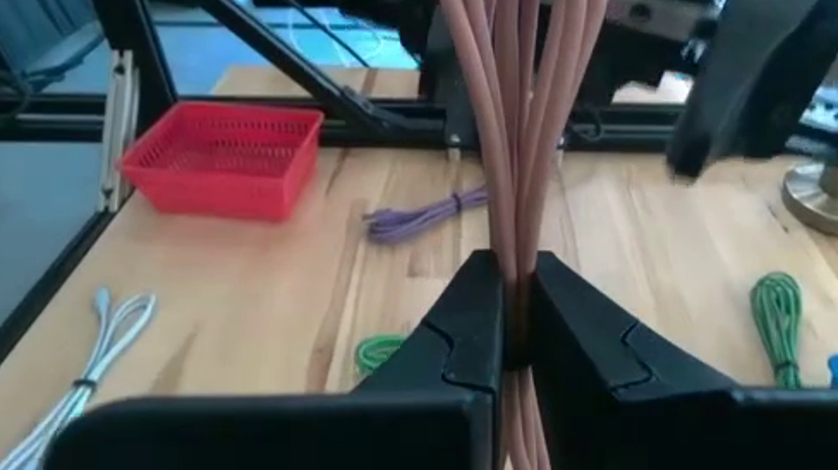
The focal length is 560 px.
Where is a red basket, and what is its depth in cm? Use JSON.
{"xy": [251, 151], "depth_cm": 56.8}
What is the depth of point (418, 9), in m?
0.173
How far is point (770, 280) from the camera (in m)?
0.435
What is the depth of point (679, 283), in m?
0.452
